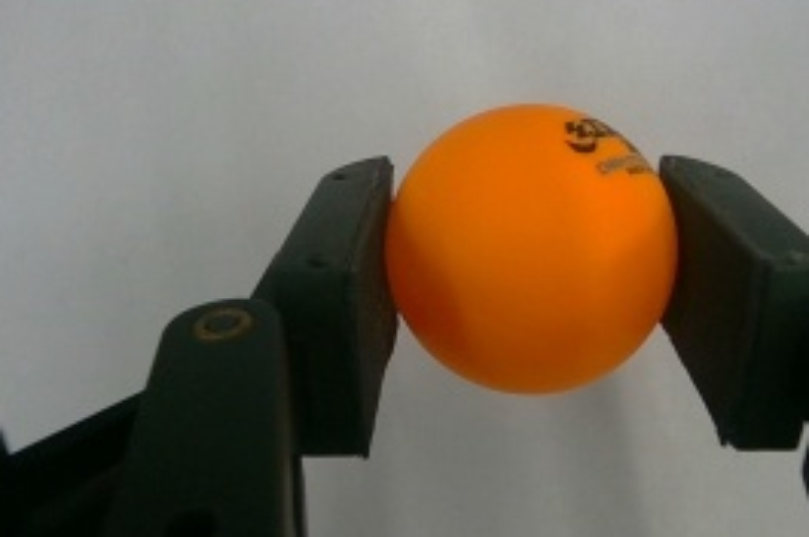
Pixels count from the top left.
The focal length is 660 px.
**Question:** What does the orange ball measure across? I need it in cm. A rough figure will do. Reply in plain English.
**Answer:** I'd say 4 cm.

